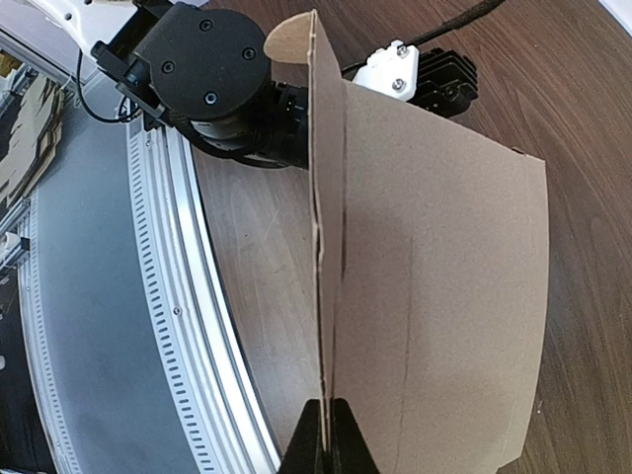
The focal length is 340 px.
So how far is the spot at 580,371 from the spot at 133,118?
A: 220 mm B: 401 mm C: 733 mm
C
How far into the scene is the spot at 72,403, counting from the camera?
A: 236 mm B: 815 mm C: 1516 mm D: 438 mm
D
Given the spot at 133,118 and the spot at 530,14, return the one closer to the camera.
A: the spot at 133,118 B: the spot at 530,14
B
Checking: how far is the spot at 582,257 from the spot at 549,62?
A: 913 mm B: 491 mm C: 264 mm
C
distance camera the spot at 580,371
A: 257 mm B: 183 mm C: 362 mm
A
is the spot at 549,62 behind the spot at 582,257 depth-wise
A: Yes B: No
A
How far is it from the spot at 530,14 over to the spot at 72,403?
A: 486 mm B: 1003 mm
B
